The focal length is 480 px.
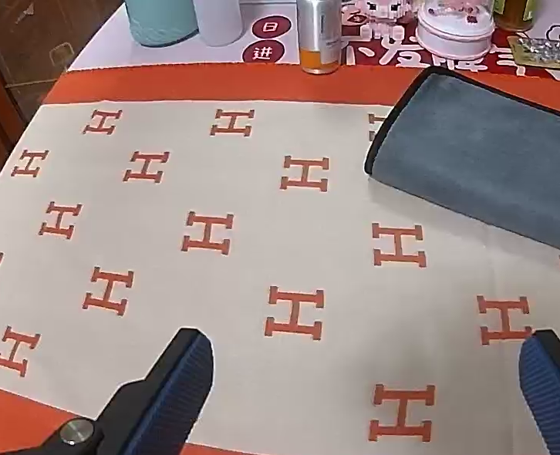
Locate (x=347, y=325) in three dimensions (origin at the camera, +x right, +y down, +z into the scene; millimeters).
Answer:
(53, 79, 375)

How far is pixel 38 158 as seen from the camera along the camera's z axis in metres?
0.54

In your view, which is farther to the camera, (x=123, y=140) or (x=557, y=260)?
(x=123, y=140)

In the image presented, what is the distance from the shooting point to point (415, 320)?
1.211 ft

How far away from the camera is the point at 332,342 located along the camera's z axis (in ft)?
1.21

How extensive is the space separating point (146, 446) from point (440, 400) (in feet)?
0.98

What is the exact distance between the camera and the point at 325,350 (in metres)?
0.36

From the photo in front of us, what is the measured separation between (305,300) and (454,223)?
0.16m

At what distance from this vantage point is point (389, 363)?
1.154 feet

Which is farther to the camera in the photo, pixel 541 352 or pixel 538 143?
pixel 538 143

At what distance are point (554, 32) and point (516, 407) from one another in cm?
57.6

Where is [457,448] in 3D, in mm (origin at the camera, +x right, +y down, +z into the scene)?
(124, 165, 305)

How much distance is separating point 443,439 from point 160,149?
405mm

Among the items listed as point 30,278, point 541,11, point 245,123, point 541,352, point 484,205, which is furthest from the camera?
point 541,11

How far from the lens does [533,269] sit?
0.38 m

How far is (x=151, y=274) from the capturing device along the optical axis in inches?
16.75

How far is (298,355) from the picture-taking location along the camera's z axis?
366 millimetres

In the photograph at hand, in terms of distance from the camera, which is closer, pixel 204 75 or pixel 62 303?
pixel 62 303

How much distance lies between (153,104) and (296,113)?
0.607ft

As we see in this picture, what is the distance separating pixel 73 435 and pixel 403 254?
1.178ft

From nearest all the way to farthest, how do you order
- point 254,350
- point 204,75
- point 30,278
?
point 254,350, point 30,278, point 204,75

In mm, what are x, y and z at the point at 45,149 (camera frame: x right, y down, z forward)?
(-300, -93, 546)

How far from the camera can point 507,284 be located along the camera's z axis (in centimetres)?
37.4
